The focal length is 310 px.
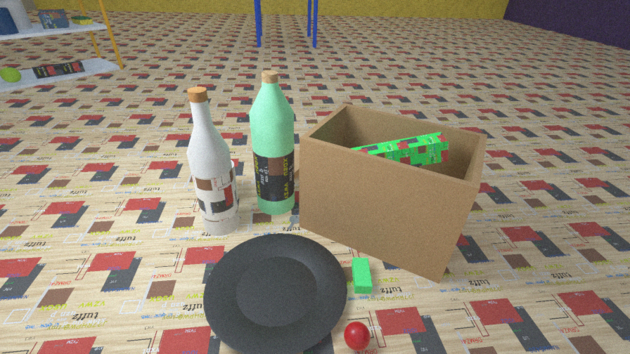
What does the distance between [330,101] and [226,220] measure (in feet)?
2.710

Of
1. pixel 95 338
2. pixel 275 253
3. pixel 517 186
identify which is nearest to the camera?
pixel 95 338

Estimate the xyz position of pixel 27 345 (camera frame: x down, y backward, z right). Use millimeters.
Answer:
(250, -454, -426)

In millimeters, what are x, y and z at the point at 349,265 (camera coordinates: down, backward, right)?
(172, -594, 67)

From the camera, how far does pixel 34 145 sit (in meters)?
0.929

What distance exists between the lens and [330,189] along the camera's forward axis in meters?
0.579

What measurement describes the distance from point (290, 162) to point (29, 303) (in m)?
0.506

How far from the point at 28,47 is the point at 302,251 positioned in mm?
2344

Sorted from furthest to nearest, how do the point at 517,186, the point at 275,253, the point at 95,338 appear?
1. the point at 517,186
2. the point at 275,253
3. the point at 95,338

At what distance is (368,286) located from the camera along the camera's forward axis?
53.1cm

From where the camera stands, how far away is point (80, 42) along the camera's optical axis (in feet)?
6.658

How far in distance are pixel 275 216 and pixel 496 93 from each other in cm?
132.0

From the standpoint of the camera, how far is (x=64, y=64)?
142.3 centimetres

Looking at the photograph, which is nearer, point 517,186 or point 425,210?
point 425,210

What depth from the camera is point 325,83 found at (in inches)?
59.12

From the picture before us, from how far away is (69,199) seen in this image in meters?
0.729

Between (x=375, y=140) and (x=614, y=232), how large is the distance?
1.910ft

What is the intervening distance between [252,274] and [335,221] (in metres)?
0.186

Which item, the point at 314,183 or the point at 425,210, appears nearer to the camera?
the point at 425,210

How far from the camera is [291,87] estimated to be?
143.5 cm

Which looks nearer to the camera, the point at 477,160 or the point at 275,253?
the point at 477,160

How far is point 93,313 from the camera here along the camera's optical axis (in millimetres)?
498

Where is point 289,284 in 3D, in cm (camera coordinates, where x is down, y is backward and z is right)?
(19.3, -55.2, -4.6)
